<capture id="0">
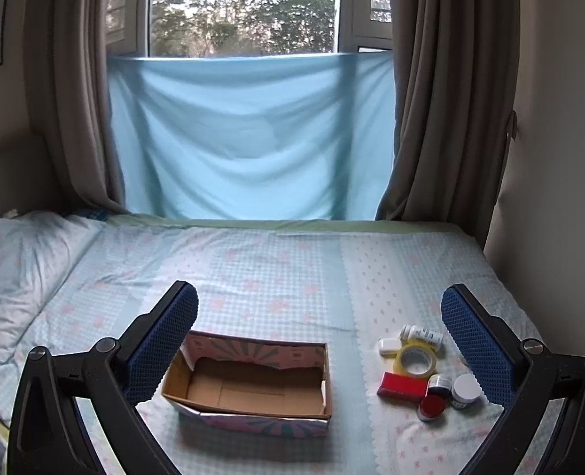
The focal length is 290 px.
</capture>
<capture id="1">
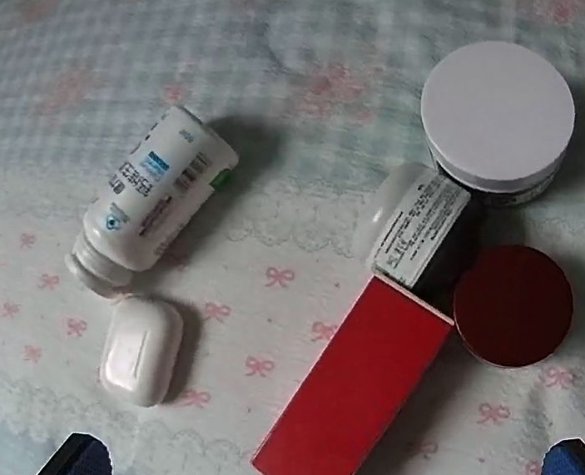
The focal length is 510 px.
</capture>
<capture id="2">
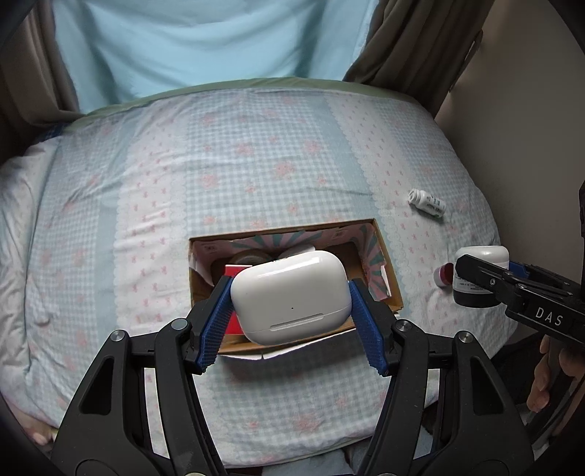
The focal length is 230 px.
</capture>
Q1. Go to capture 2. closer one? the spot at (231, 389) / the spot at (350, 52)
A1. spot at (231, 389)

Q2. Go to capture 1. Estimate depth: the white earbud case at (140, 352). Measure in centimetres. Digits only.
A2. 26.3

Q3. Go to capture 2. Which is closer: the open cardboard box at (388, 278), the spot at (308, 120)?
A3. open cardboard box at (388, 278)

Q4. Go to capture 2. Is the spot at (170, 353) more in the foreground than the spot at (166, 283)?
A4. yes

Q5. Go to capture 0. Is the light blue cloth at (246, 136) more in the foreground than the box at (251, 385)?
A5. no

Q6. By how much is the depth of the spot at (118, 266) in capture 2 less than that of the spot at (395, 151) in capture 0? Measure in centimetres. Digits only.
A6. 63.7

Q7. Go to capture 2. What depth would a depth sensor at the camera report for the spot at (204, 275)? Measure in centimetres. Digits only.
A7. 34.0

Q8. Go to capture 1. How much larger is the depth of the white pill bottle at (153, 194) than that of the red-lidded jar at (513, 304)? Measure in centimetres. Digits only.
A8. 5.3

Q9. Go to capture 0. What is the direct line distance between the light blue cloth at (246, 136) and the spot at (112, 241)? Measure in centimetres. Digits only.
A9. 69.7

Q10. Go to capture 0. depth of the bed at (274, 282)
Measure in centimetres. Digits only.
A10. 84.9

